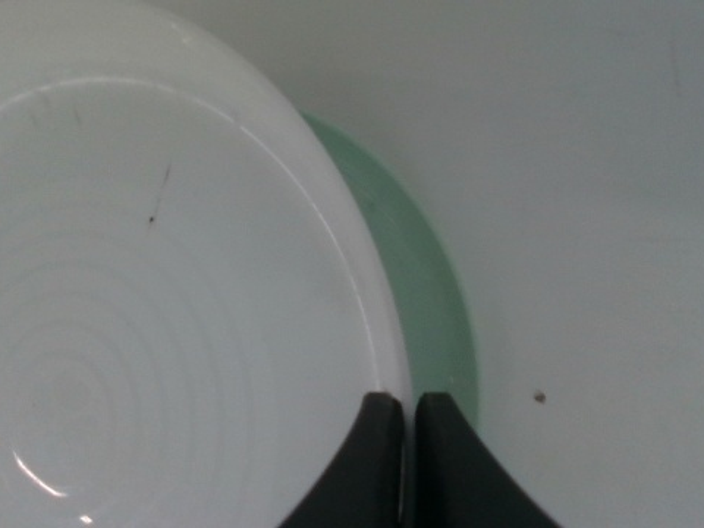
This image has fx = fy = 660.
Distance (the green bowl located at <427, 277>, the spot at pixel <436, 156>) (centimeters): 3.9
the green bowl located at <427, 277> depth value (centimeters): 19.7
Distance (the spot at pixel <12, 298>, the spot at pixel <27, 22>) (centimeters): 6.4
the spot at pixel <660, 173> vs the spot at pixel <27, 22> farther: spot at pixel <660, 173>
